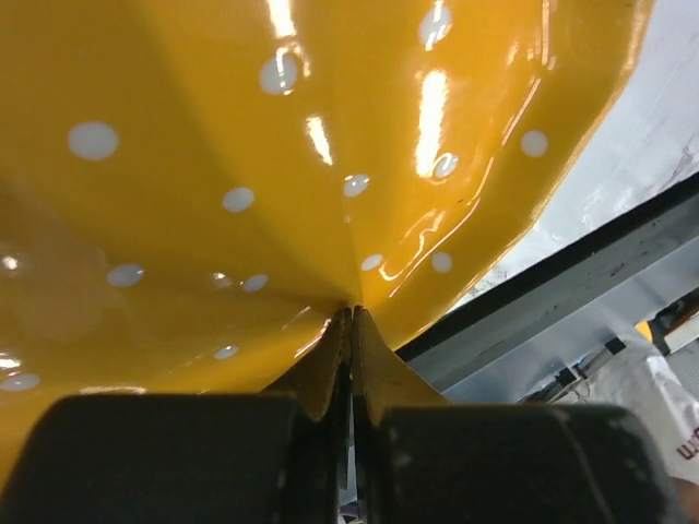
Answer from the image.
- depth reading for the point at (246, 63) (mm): 77
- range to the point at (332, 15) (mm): 78
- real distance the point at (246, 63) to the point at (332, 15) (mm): 18
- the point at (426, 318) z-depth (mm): 155
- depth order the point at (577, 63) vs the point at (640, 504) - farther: point at (577, 63)
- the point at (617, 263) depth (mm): 332
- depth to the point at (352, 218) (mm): 121
